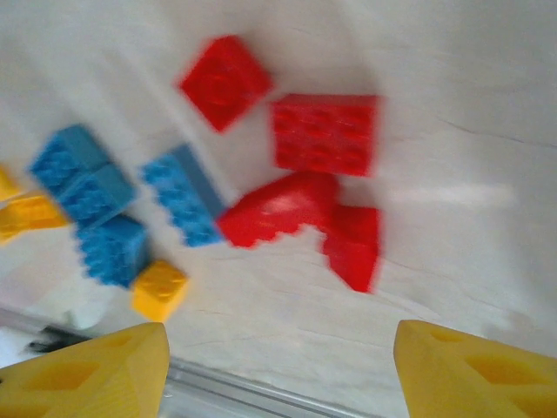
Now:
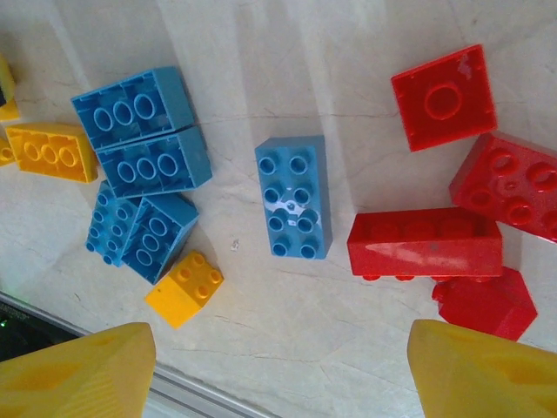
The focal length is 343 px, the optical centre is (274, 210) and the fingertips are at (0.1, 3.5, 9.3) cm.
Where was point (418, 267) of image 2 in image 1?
[272, 228]
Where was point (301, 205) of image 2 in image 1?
[184, 203]
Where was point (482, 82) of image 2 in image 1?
[234, 66]
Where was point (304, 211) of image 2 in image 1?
[187, 206]
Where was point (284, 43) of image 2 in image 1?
[129, 80]
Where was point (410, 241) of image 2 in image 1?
[253, 208]
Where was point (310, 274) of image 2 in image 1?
[238, 256]
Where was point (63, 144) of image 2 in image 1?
[42, 202]
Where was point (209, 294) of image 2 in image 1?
[173, 292]
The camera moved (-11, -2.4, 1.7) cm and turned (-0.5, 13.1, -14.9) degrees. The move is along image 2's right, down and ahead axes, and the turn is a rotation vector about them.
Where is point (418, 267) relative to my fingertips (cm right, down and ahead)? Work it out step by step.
In image 1: (272, 228)
Lens distortion: small
Without the rotation = (272, 228) rotated by (0.5, -13.1, 14.9) degrees = (189, 214)
Disparity in x = 189 - 418 = -229 px
Pixels from centre = 189 - 274 = -85 px
Depth = (focal length * move right - pixels from centre * move ahead) / disparity = (343 * (-11) - (-85) * 1.7) / (-229) = (-3773 - (-144.5)) / (-229) = -3628.5 / (-229) = 15.8 cm
Right of the camera = (x - centre x) * depth / focal length = (418 - 274) * 15.8 / 343 = 6.6 cm
Down from the camera = (y - centre y) * depth / focal length = (267 - 210) * 15.8 / 343 = 2.6 cm
From the fingertips = (right, down, depth) - fingertips = (6.6, 2.6, 15.8) - (0.1, 3.5, 9.3) = (6.5, -0.9, 6.5) cm
Between the fingers? no
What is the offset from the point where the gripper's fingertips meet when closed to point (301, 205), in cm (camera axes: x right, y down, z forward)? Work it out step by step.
In image 1: (184, 203)
Lens distortion: small
Without the rotation = (184, 203) rotated by (0.5, -13.1, 14.9) degrees = (100, 163)
Disparity in x = 100 - 301 = -201 px
Pixels from centre = 100 - 274 = -174 px
Depth = (focal length * move right - pixels from centre * move ahead) / disparity = (343 * (-11) - (-174) * 1.7) / (-201) = (-3773 - (-295.8)) / (-201) = -3477.2 / (-201) = 17.3 cm
Right of the camera = (x - centre x) * depth / focal length = (301 - 274) * 17.3 / 343 = 1.4 cm
Down from the camera = (y - centre y) * depth / focal length = (205 - 210) * 17.3 / 343 = -0.3 cm
From the fingertips = (right, down, depth) - fingertips = (1.4, -0.3, 17.3) - (0.1, 3.5, 9.3) = (1.3, -3.8, 8.0) cm
Between the fingers? no
